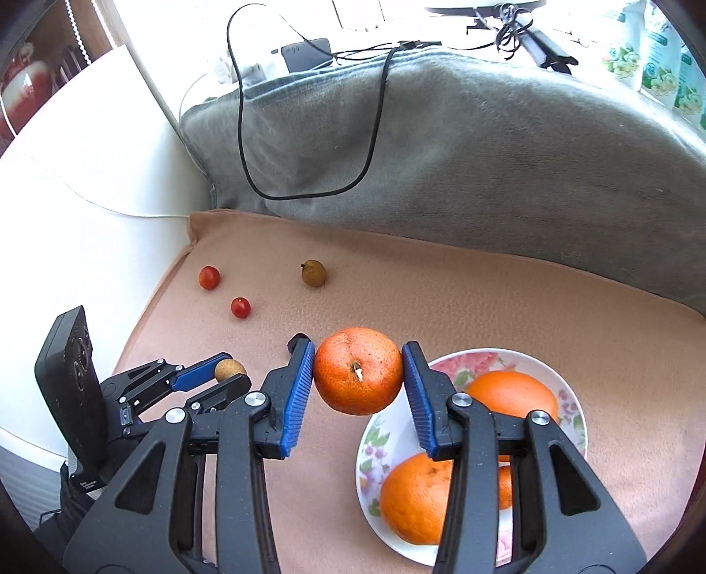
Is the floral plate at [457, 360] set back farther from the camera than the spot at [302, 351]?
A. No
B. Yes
B
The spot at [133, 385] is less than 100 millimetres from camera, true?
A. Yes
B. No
B
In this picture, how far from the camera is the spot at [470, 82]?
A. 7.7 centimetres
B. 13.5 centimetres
B
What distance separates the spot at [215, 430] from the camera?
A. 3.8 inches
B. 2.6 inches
B
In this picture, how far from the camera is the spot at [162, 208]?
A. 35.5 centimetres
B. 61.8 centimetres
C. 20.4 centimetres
A
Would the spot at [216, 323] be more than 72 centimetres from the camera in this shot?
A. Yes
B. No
B
